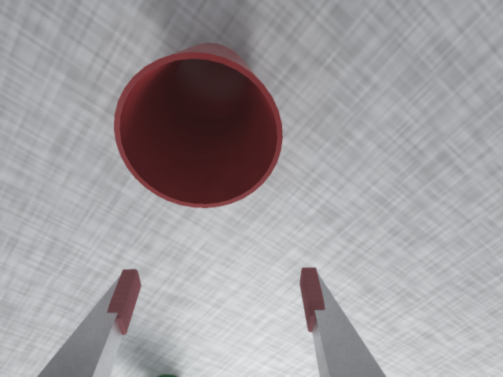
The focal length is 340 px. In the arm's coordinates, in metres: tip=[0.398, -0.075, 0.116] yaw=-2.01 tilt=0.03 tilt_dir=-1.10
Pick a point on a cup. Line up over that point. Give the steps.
Cup: pixel (199, 127)
Where the gripper would land: (226, 143)
Gap right in the picture ≈ -0.022 m
Gap up in the picture ≈ 0.003 m
Picture right, in the arm's axes = (cos(yaw), sin(yaw)) = (cos(-2.01), sin(-2.01)) = (-0.425, -0.905)
Picture up, in the arm's axes = (-sin(yaw), cos(yaw)) = (0.905, -0.425)
Move = gap right × picture right + gap up × picture up = -0.022 × (-0.425, -0.905) + 0.003 × (0.905, -0.425) = (0.012, 0.019) m
Goal = tip + move = (0.398, -0.075) + (0.012, 0.019) = (0.410, -0.056) m
Distance to move = √(0.012² + 0.019²) = 0.022 m
Lined up to begin with (within 0.02 m)? 0.022 ≥ 0.02, so no
